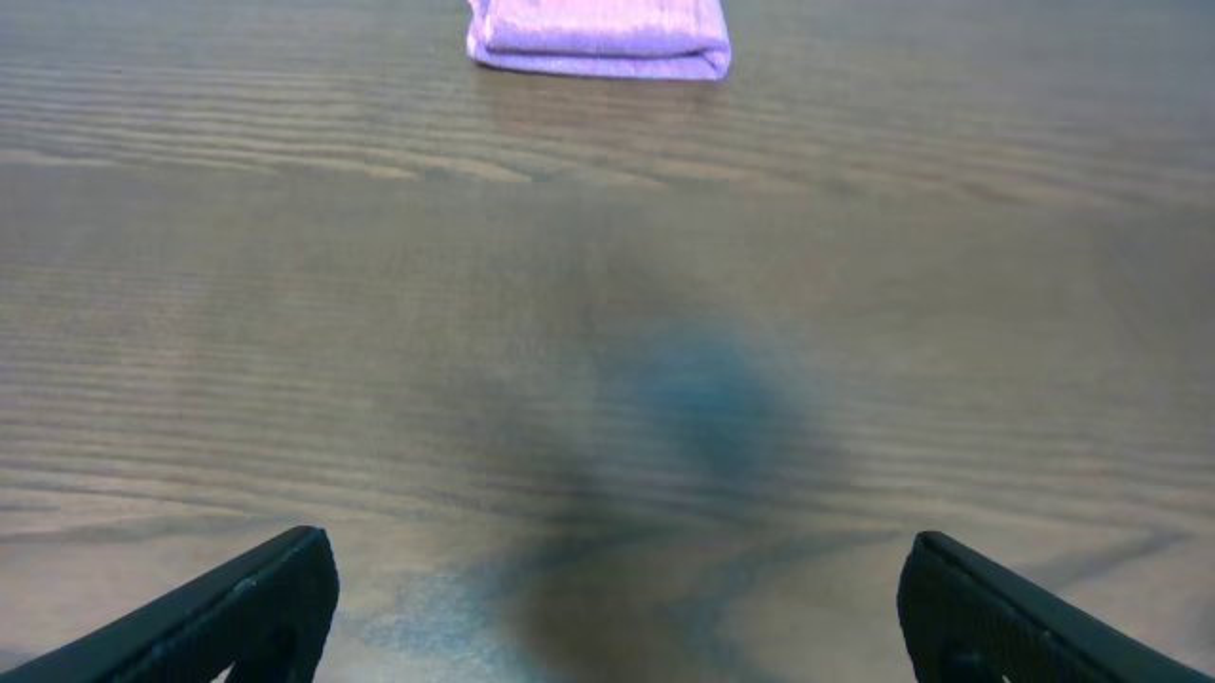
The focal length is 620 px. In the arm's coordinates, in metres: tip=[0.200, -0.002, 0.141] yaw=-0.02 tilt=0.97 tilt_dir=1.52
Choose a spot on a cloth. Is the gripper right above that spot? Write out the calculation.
Cloth: pixel (610, 38)
Where the gripper would land: (586, 637)
Gap right in the picture ≈ 0.005 m
Gap up in the picture ≈ 0.307 m
Picture right, in the arm's axes = (cos(yaw), sin(yaw)) = (cos(-0.02), sin(-0.02)) = (1.000, -0.020)
Picture up, in the arm's axes = (-sin(yaw), cos(yaw)) = (0.020, 1.000)
Move = gap right × picture right + gap up × picture up = 0.005 × (1.000, -0.020) + 0.307 × (0.020, 1.000) = (0.011, 0.307) m
Target = tip + move = (0.200, -0.002) + (0.011, 0.307) = (0.211, 0.305) m
Length of the move = √(0.011² + 0.307²) = 0.307 m
Lined up (within 0.02 m)? 0.307 ≥ 0.02, so no
